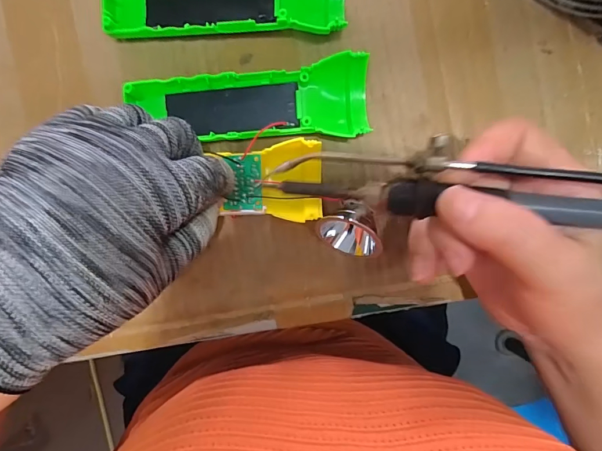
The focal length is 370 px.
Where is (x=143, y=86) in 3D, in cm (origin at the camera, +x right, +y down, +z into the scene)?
(-10.7, -9.4, 23.6)

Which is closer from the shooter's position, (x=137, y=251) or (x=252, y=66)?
(x=137, y=251)

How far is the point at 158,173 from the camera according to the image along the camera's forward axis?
0.149 m

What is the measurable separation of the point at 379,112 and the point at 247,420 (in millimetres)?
212

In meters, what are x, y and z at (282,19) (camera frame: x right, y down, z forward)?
(-0.013, -0.133, 0.237)

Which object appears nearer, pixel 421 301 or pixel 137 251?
pixel 137 251

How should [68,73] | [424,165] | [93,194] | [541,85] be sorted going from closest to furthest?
[93,194] → [424,165] → [68,73] → [541,85]

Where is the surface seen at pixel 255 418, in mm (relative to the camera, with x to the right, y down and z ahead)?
(-25, 102, 192)

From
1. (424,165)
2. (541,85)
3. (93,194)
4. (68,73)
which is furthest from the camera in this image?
(541,85)

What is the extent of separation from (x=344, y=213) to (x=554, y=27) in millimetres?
196

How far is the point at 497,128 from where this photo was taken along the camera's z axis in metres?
0.192

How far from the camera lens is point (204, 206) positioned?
0.171 metres

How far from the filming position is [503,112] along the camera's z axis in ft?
0.885

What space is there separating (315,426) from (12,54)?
319 mm

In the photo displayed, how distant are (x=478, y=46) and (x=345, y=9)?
96mm

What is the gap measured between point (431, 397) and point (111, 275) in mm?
178

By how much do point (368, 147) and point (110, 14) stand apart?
199 mm

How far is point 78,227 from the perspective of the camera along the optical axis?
0.131 m

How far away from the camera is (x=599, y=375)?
22.1cm

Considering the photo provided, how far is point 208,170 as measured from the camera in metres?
0.172

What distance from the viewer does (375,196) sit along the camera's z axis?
193mm

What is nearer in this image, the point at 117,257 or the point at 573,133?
the point at 117,257

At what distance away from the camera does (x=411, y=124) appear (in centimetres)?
26.4
